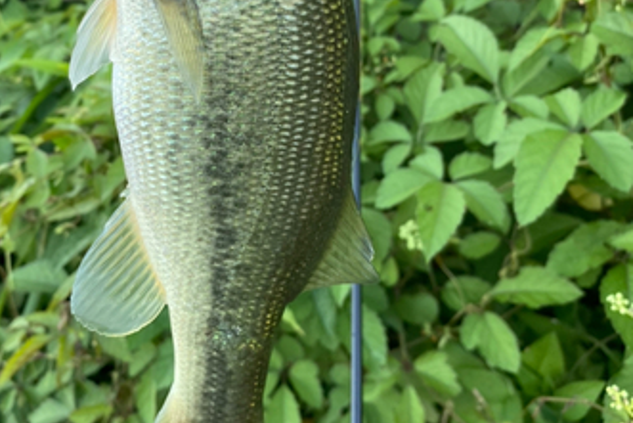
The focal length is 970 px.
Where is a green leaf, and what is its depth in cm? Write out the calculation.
Position in the image: (544, 171)
Opposite edges: (519, 221), (563, 131)
Apparent size = sqrt((563 - 519)^2 + (221 - 131)^2) = 100 px
Actual size ≈ 4.5 cm
Depth = focal length * actual size / apparent size = 970 * 4.5 / 100 = 43.6 cm
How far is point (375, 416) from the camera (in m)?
0.495
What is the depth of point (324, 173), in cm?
35.2
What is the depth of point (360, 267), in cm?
36.3
